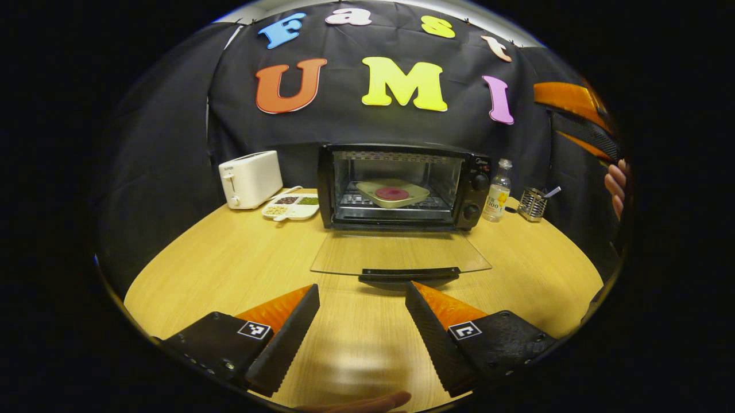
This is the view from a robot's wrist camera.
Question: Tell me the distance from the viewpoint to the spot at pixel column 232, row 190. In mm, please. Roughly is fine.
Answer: 398

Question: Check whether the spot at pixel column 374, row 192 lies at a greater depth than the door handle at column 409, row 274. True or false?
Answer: true

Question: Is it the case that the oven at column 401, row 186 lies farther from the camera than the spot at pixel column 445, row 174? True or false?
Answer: true

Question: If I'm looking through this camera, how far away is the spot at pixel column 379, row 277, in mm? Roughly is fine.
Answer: 207

